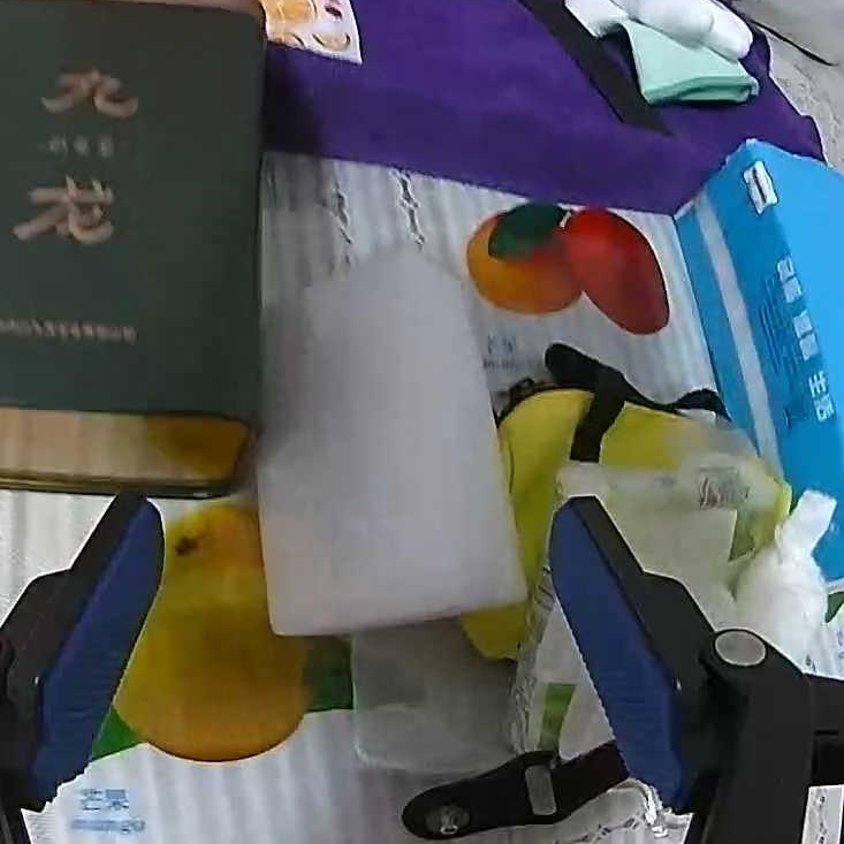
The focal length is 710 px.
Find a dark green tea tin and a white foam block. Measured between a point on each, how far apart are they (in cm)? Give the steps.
Dark green tea tin: pixel (69, 241), depth: about 12.5 cm
White foam block: pixel (380, 447), depth: about 14.7 cm
Gap across the image: about 7.2 cm
Depth gap = 14.7 - 12.5 = 2.2 cm
Total distance = sqrt(gap across the image^2 + depth gap^2) = sqrt(7.2^2 + 2.2^2) = 7.5 cm
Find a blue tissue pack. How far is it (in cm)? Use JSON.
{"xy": [829, 356], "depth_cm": 18.3}
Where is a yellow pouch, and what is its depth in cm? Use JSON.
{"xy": [541, 447], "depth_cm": 17.2}
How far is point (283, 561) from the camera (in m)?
0.14
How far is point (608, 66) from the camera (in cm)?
29.3
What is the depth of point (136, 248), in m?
0.13
